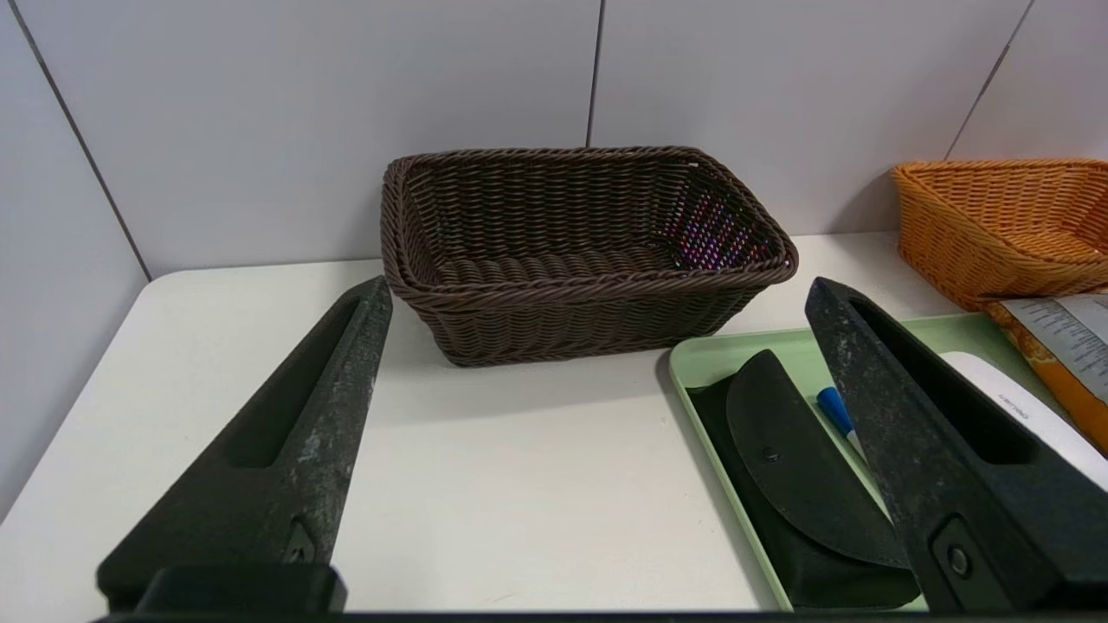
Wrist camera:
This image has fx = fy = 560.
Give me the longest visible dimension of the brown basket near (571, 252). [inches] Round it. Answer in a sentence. The span of the brown basket near (571, 252) along its longest direction is 12 inches.
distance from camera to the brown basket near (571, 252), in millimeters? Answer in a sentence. The brown basket near (571, 252) lies at roughly 547 millimeters from the camera.
